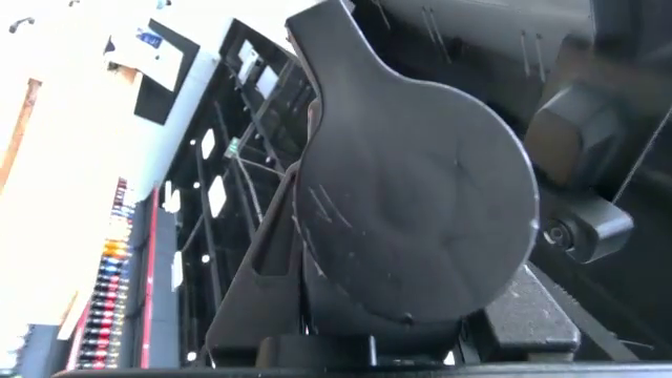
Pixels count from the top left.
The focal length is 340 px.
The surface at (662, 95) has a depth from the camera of 0.158 metres.
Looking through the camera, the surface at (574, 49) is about 0.185 metres away.
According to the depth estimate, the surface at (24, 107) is 0.532 metres from the camera.
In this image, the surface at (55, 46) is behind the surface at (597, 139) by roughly 0.471 metres.
